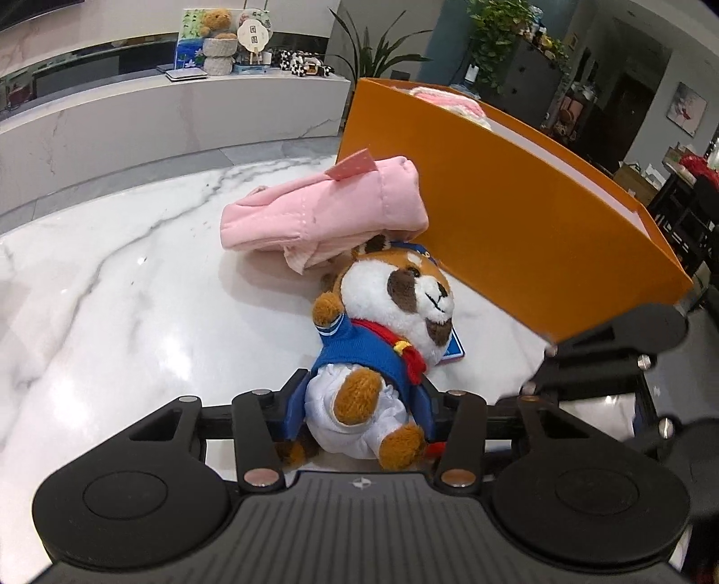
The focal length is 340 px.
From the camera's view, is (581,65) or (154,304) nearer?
(154,304)

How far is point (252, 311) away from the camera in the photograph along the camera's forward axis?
7.63 inches

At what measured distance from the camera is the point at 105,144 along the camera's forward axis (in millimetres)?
838

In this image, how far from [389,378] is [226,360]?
3.69 inches

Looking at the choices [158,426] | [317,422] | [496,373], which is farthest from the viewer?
[496,373]

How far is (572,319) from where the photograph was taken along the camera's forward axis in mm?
222

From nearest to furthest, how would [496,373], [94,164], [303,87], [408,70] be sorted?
1. [496,373]
2. [94,164]
3. [303,87]
4. [408,70]

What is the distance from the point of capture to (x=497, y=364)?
0.214 metres

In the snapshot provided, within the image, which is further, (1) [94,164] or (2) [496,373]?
(1) [94,164]

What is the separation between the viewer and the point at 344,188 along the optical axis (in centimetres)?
15.9

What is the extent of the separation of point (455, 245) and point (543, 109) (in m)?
3.366

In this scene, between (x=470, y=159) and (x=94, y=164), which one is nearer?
(x=470, y=159)

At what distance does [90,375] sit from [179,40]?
1464 millimetres

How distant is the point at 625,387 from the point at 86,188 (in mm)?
1386

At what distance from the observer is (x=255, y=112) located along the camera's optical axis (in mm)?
1190

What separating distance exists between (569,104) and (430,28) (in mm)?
3260

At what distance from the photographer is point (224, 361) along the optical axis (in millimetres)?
166

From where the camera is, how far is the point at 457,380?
0.644 feet

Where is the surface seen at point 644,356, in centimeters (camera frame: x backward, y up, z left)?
(-12.0, -2.8, -14.1)

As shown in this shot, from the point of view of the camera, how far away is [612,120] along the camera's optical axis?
374.7cm

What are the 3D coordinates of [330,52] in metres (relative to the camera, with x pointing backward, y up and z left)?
(-1.415, 1.309, 0.161)

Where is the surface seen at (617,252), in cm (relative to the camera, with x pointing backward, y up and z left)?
(-17.8, 3.3, -17.6)

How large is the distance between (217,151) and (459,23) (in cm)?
186.0
